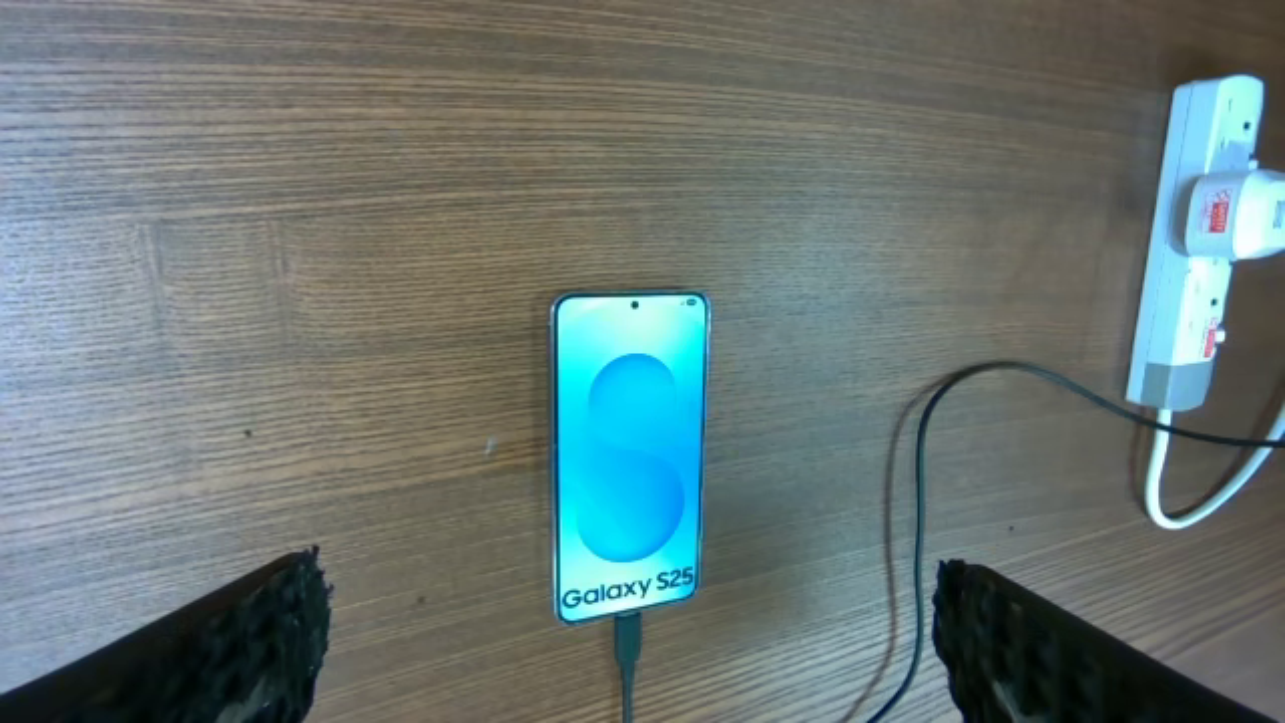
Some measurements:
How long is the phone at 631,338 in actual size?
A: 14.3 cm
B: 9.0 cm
A
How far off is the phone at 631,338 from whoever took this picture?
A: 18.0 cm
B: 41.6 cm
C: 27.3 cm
C
